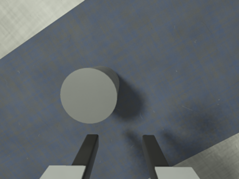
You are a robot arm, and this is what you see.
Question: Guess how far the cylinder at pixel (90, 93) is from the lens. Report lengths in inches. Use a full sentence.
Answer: The cylinder at pixel (90, 93) has a depth from the camera of 4.6 inches.

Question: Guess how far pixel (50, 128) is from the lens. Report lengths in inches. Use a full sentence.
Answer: Pixel (50, 128) has a depth from the camera of 8.0 inches.

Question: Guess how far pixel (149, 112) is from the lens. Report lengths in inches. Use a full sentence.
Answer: Pixel (149, 112) has a depth from the camera of 7.7 inches.

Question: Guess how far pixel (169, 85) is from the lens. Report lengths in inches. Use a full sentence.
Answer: Pixel (169, 85) has a depth from the camera of 7.4 inches.

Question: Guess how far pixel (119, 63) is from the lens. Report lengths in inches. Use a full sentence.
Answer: Pixel (119, 63) has a depth from the camera of 7.3 inches.

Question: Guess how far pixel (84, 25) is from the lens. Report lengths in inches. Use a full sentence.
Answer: Pixel (84, 25) has a depth from the camera of 7.0 inches.

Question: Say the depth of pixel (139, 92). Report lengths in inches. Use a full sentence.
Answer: From the lens, pixel (139, 92) is about 7.5 inches away.

